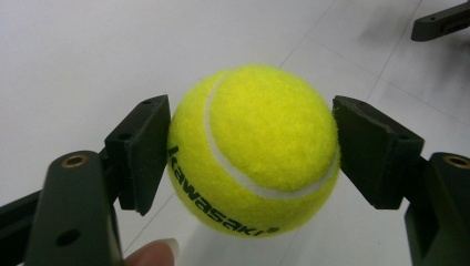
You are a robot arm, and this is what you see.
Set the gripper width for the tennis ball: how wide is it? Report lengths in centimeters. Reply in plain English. roughly 6.4 cm
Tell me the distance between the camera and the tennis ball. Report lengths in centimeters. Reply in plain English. Depth: 7.6 cm.
